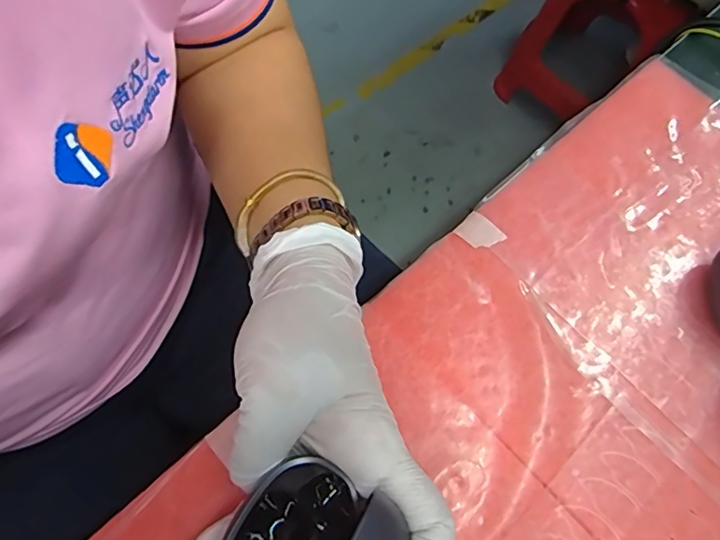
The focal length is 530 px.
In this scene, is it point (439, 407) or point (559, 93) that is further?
point (559, 93)

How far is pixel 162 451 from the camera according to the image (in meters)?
0.44

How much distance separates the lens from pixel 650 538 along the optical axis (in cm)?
23.0

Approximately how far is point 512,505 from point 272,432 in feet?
0.38

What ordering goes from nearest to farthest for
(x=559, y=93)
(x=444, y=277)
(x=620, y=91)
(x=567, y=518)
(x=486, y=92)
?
(x=567, y=518) → (x=444, y=277) → (x=620, y=91) → (x=559, y=93) → (x=486, y=92)

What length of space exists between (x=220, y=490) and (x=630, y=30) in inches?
55.59

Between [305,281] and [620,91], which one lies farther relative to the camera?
[620,91]

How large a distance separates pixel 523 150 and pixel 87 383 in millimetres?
1043

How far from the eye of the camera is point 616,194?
0.982ft

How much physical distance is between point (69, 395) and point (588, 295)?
0.31m

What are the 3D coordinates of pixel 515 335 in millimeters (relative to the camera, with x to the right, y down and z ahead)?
(79, 33, 265)

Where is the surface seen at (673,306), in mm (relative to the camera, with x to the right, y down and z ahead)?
(167, 19, 275)

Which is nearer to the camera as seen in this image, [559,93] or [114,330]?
[114,330]

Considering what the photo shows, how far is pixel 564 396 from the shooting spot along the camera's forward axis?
25.4 cm

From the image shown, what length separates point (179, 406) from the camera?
0.45 metres

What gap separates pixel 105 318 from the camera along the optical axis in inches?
12.92

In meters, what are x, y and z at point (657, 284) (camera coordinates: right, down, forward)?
(0.161, 0.008, 0.280)

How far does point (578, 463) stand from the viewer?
241mm

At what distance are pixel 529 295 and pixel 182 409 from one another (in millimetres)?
312

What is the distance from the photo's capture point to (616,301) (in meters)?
0.28

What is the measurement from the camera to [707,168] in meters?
0.31

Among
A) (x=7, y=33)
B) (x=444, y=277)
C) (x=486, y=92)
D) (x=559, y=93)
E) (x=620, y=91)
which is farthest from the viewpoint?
(x=486, y=92)

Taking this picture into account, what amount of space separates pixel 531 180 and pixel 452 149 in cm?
92.6
